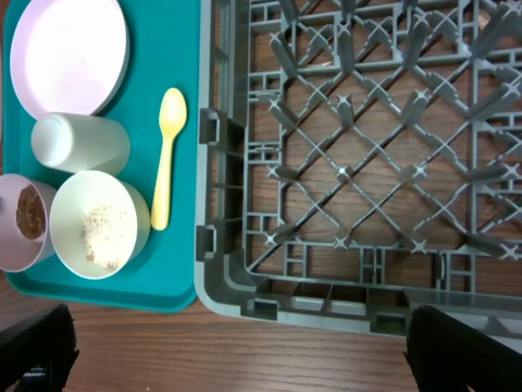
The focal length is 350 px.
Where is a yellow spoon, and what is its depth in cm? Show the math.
Pixel: (174, 113)
Edges: (160, 230), (176, 89)
Apparent size = √((176 − 160)² + (230 − 89)²) = 142 px
Physical size ≈ 15.9 cm
Depth = focal length × physical size / apparent size = 350 × 15.9 / 142 = 39.2 cm
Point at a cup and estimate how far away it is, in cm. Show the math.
Pixel: (81, 143)
Edges: (79, 170), (82, 116)
Apparent size = √((82 − 79)² + (170 − 116)²) = 54 px
Physical size ≈ 5.8 cm
Depth = focal length × physical size / apparent size = 350 × 5.8 / 54 = 37.6 cm
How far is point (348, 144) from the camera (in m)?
0.341
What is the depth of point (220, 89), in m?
0.319
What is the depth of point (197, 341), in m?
0.399
